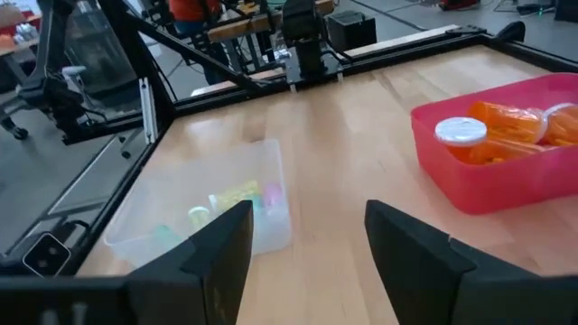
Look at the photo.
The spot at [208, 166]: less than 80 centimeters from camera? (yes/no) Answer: yes
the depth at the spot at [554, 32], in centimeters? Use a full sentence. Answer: Seen from the camera, the spot at [554, 32] lies at a depth of 283.0 centimeters.
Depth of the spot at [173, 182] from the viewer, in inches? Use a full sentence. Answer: The depth of the spot at [173, 182] is 15.5 inches.
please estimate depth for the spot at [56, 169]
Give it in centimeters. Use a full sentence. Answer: Relative to the camera, the spot at [56, 169] sits at a depth of 258.4 centimeters.
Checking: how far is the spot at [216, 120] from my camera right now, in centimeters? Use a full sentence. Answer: Along the camera's viewing axis, the spot at [216, 120] is 63.0 centimeters out.
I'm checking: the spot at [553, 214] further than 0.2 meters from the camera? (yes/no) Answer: yes
